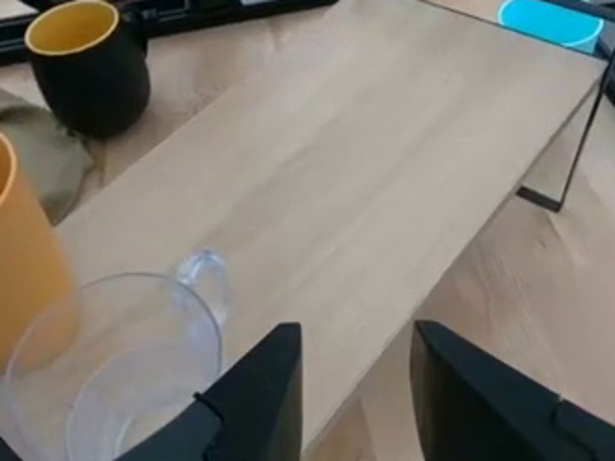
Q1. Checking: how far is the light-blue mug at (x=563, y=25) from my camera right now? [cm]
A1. 51.6 centimeters

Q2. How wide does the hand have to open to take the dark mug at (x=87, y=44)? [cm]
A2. 10.4 centimeters

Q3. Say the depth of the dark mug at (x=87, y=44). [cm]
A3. 53.6 centimeters

